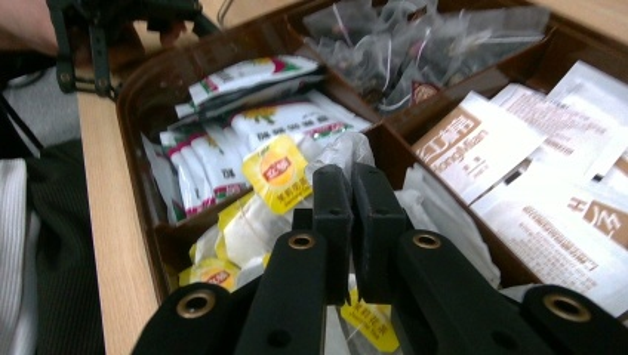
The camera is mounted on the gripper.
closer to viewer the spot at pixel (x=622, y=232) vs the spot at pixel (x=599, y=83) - the spot at pixel (x=622, y=232)
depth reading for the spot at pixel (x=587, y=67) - 18.2 cm
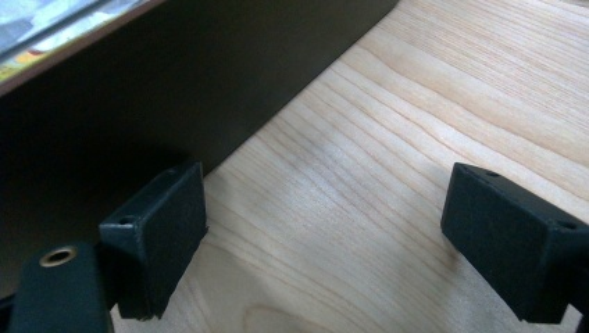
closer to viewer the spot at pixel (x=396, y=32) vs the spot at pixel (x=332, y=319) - the spot at pixel (x=332, y=319)
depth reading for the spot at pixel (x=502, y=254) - 6.8 cm
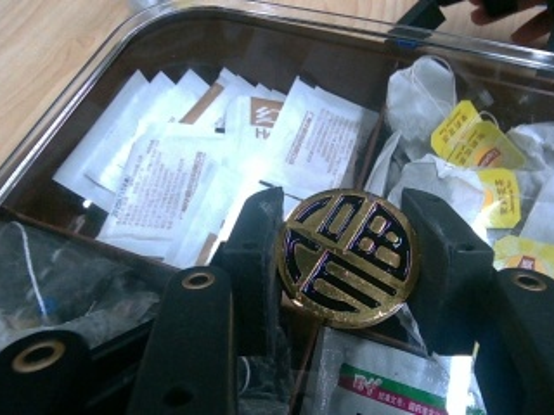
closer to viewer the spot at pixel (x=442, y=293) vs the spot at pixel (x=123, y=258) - the spot at pixel (x=442, y=293)
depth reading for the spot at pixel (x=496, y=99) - 16.3 cm
